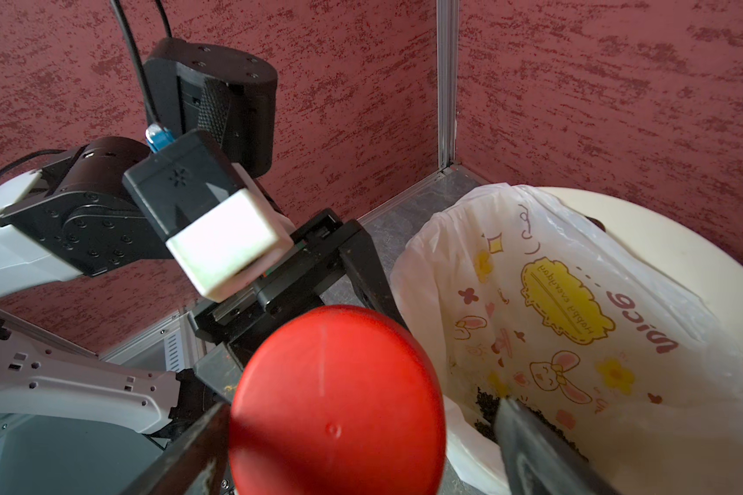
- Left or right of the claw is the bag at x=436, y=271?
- Right, no doubt.
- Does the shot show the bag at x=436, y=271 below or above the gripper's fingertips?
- The bag at x=436, y=271 appears above the gripper's fingertips in the shot.
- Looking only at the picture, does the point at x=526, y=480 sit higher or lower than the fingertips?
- The point at x=526, y=480 is lower in the picture.
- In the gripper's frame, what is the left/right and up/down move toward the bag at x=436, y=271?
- It's 7.7 cm right and 6.5 cm down in the gripper's frame.
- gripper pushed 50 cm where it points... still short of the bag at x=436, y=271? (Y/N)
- N
